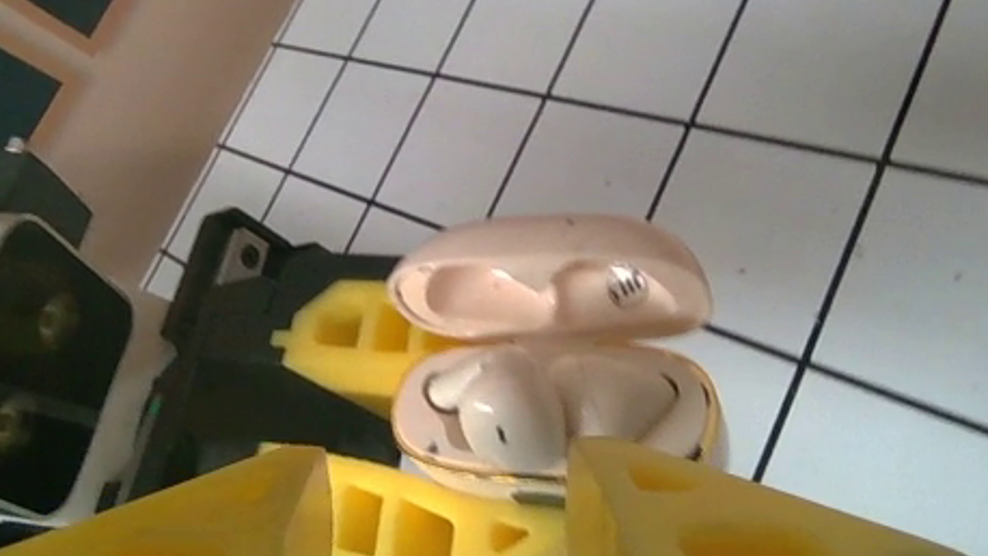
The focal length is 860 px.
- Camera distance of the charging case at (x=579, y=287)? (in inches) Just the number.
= 5
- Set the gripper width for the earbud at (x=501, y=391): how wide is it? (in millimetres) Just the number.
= 16
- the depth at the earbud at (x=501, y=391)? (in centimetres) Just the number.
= 13
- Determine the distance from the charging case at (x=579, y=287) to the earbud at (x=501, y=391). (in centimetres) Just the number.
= 2
